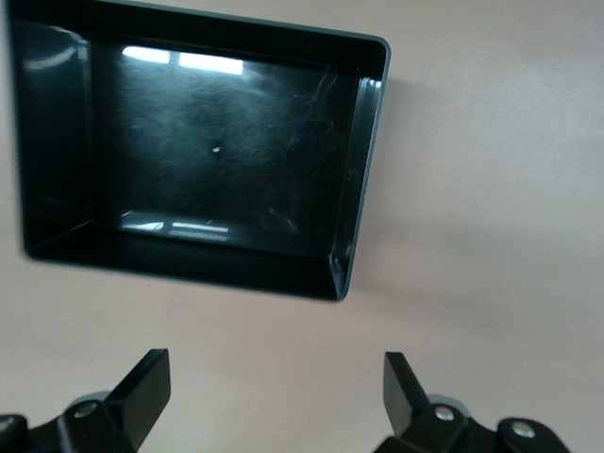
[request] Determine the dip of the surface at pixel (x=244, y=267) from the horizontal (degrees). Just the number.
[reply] 86
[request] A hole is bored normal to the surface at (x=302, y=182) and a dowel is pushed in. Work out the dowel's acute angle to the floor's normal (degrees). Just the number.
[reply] 0
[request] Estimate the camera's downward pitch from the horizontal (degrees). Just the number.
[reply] 76
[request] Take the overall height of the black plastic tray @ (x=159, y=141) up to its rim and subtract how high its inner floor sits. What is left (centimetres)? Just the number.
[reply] 9
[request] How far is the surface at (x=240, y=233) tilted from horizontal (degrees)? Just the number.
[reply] 1
